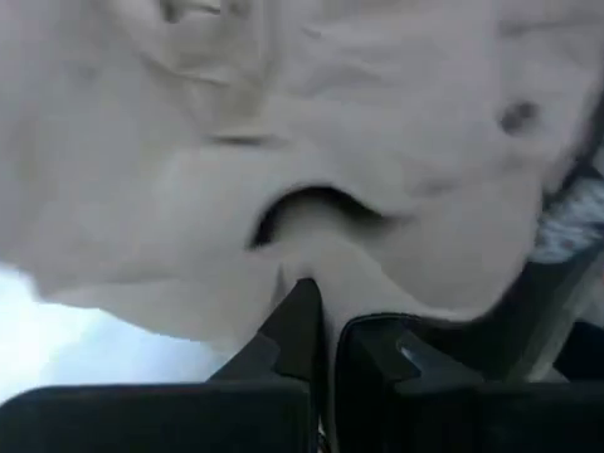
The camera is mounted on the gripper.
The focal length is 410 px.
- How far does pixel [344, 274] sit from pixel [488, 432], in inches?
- Around 3 inches.
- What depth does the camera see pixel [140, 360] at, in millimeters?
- Around 338 millimeters.
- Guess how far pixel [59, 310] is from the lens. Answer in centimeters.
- Around 32 centimeters.
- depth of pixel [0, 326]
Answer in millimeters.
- Around 304 millimeters.
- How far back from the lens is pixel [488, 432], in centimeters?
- Around 4 centimeters.
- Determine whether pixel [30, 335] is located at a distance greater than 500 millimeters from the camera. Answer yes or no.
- No.
